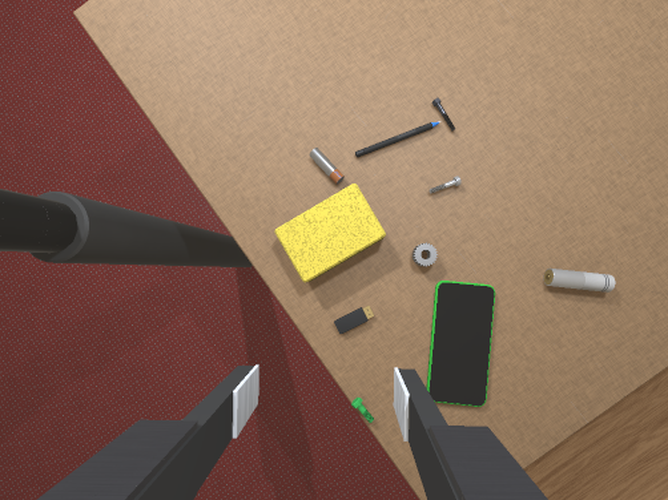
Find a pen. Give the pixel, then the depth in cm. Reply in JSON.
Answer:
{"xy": [395, 138], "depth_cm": 39.9}

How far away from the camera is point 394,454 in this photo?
0.38 m

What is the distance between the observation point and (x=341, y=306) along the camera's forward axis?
39.9 centimetres

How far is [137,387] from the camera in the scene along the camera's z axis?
1.10 m

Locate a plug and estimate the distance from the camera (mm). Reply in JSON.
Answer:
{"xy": [353, 319], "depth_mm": 388}

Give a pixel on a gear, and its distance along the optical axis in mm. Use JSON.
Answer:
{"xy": [429, 254], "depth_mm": 384}

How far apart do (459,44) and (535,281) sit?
1.022 ft

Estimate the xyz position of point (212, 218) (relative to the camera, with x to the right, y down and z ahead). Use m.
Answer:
(-0.406, -0.099, 1.114)

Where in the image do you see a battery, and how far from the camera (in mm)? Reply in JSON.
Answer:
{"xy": [326, 165], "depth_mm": 398}

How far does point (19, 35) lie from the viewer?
1220mm

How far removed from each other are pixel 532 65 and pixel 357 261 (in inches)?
12.93

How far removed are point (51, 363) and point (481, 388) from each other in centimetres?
138.4

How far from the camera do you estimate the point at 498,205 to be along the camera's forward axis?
0.39 metres

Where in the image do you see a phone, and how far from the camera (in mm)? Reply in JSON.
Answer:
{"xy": [461, 343], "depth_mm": 375}

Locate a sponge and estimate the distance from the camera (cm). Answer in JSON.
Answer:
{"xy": [330, 233], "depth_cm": 37.3}

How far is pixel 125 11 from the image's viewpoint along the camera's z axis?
0.45 metres

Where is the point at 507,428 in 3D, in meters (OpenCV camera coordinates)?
(0.213, 0.220, 0.371)

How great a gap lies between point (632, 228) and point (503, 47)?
27.5 cm

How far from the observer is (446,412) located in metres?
0.38

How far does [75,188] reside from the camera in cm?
116.3
